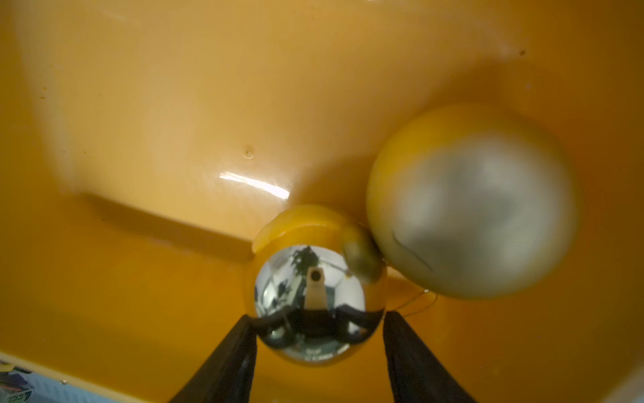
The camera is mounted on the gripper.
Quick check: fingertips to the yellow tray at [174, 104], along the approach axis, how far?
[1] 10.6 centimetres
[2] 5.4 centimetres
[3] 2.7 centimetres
[2]

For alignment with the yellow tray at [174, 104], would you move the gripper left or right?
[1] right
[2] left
[2]

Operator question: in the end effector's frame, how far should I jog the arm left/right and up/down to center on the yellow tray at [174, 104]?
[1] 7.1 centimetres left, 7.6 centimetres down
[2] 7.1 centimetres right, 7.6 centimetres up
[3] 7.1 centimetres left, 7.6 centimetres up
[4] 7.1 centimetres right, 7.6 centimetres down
[3]

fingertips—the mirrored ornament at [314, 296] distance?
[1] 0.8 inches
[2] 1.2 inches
[2]

